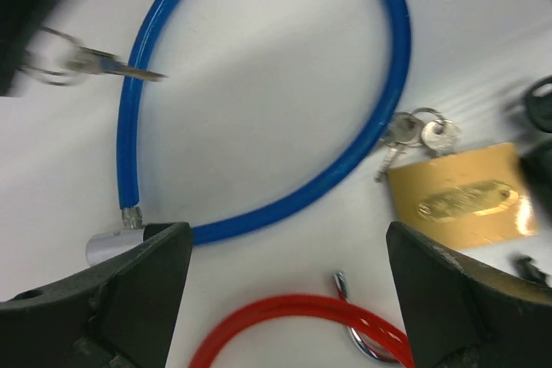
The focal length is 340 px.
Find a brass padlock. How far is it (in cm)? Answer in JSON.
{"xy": [463, 202], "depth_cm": 17.6}
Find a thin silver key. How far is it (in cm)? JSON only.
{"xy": [440, 133], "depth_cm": 18.9}
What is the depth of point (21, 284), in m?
0.24
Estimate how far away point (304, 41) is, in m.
0.21
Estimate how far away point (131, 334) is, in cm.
9.2
